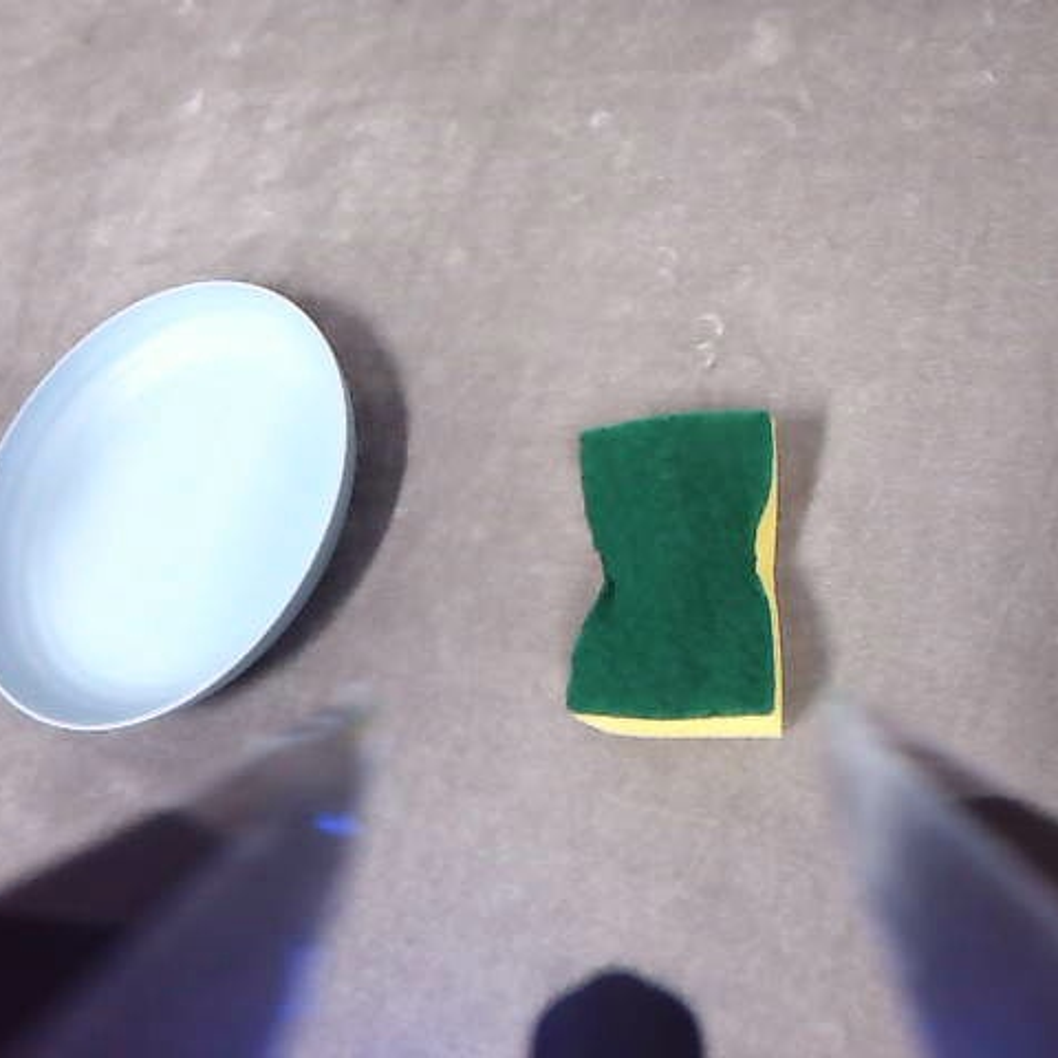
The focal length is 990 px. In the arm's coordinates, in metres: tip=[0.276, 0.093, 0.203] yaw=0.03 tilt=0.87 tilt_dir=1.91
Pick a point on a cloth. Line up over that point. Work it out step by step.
Cloth: at (679, 567)
Where the gripper would land: (811, 878)
Gap right in the image ≈ -0.027 m
Gap up in the image ≈ 0.088 m
Image right, in the arm's axes = (cos(yaw), sin(yaw)) = (cos(0.03), sin(0.03)) = (1.000, 0.030)
Image up, in the arm's axes = (-sin(yaw), cos(yaw)) = (-0.030, 1.000)
Move = gap right × image right + gap up × image up = -0.027 × (1.000, 0.030) + 0.088 × (-0.030, 1.000) = (-0.030, 0.087) m
Goal = tip + move = (0.276, 0.093) + (-0.030, 0.087) = (0.246, 0.180) m
Length of the move = √((-0.030)² + 0.087²) = 0.092 m
Lined up already (within 0.02 m)? 0.092 ≥ 0.02, so no
